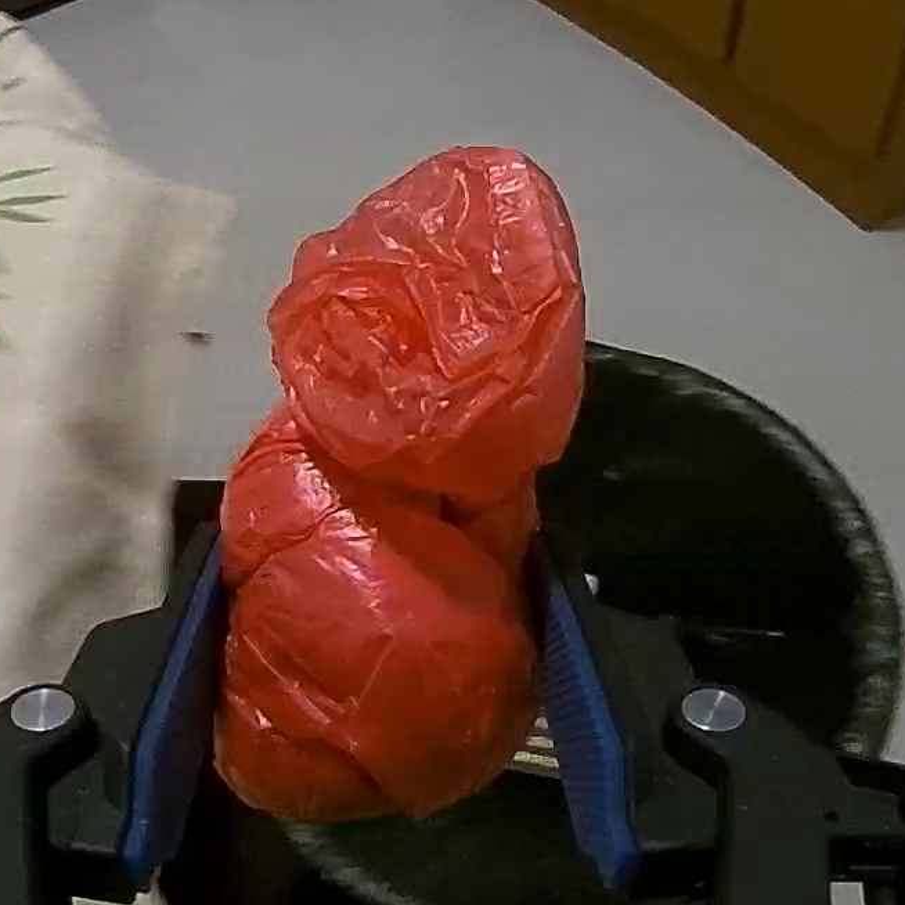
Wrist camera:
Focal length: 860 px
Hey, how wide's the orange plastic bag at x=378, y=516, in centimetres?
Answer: 3.9 cm.
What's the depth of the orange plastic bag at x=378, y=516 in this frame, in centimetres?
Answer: 10.0 cm.
